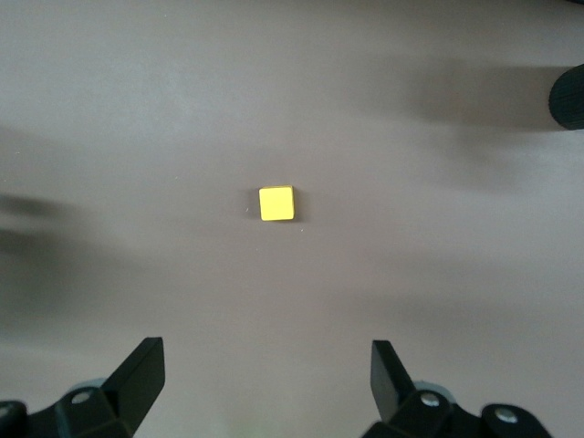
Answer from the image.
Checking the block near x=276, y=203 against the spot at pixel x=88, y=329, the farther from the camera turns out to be the spot at pixel x=88, y=329.
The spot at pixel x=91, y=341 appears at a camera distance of 65.3 cm.
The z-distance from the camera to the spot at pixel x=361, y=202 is 58.8 cm.
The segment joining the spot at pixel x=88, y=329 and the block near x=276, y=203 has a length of 43.4 cm.
